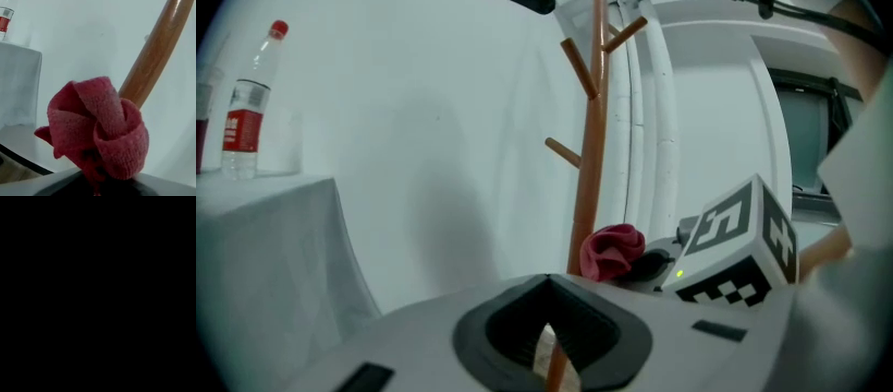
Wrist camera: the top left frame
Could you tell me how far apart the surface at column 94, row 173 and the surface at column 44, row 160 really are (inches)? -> My estimate is 21.0 in.
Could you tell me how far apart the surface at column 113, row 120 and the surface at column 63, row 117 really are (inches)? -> My estimate is 1.6 in.
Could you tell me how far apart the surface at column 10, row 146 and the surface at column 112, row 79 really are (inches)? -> My estimate is 26.7 in.
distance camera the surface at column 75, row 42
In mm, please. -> I'd estimate 351 mm.
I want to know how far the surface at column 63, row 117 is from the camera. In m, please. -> About 0.082 m.
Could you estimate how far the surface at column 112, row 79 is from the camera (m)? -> Maybe 0.351 m.
